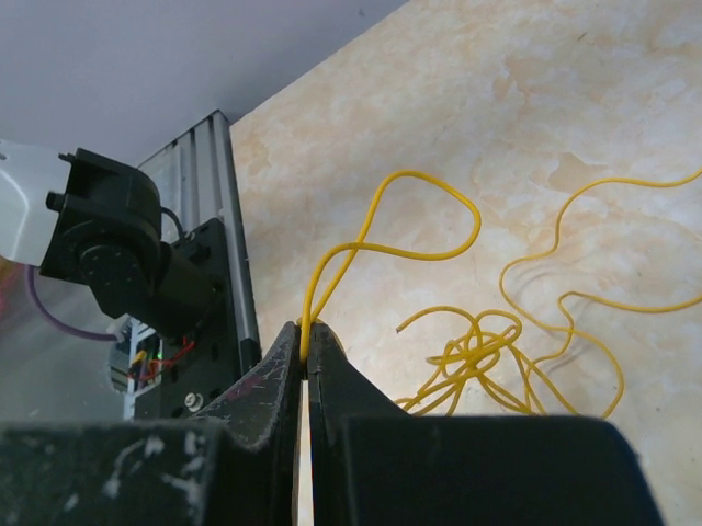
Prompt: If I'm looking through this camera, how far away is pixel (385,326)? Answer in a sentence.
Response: I'd say 311 mm.

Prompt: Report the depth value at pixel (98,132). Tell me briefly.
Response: About 581 mm from the camera.

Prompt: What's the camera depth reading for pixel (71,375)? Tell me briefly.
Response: Roughly 441 mm from the viewpoint.

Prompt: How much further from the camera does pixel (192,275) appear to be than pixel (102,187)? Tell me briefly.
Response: 67 mm behind.

